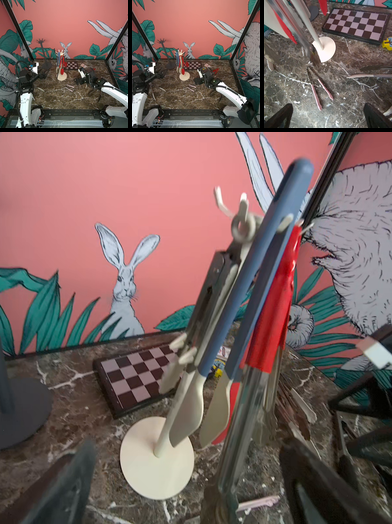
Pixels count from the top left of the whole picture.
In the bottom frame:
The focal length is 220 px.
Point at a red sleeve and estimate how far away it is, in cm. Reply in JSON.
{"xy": [270, 321], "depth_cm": 19.2}
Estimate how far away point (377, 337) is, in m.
0.275
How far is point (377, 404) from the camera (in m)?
0.334
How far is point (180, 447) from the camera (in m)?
0.430
